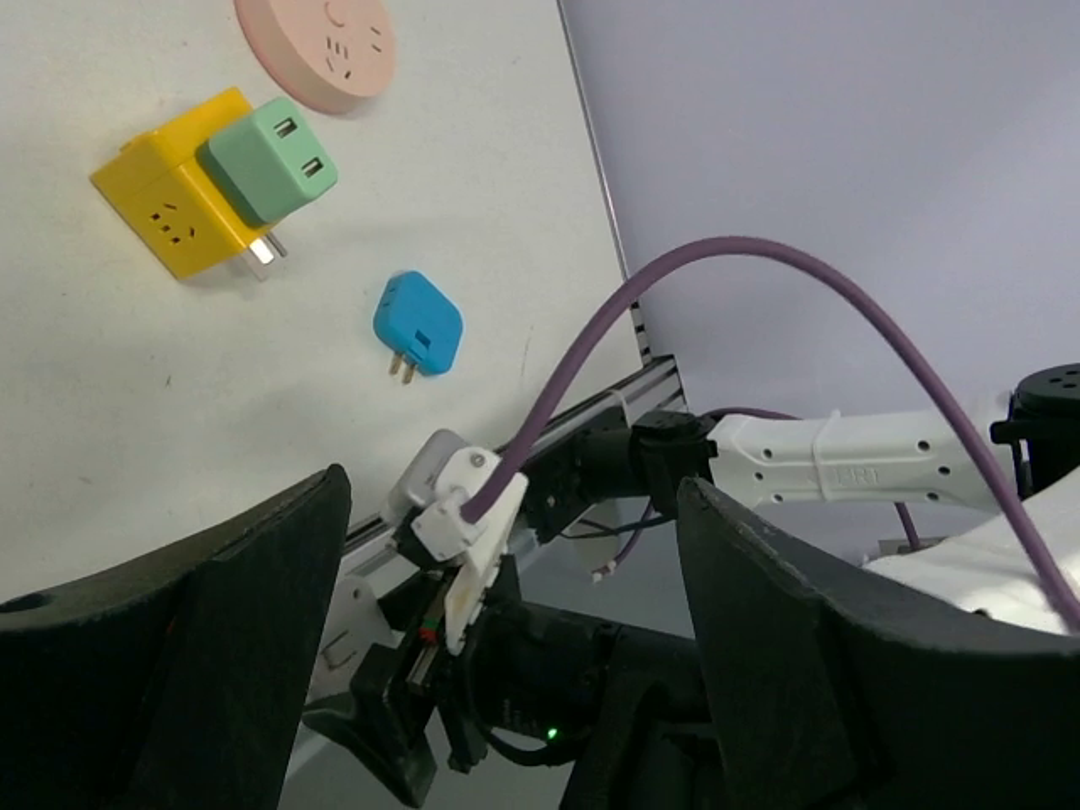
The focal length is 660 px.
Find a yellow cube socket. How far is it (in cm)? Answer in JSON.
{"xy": [156, 184], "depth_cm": 28.7}
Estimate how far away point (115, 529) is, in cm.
29.2
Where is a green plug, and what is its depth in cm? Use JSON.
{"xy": [267, 161], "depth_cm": 26.9}
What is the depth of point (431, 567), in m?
0.253
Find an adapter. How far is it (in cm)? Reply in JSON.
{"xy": [417, 321], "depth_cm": 44.8}
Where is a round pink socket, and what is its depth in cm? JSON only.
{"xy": [328, 51], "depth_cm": 39.5}
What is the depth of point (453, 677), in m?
0.268
